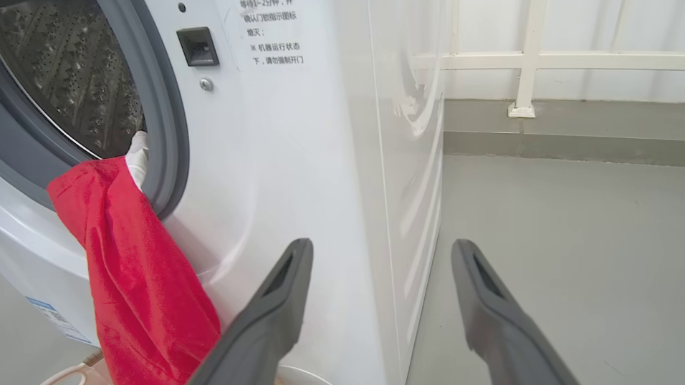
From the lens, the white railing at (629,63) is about 0.936 metres away.
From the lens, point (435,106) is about 0.528 metres away.
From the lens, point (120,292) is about 0.379 metres away.
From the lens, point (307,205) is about 0.251 metres away.
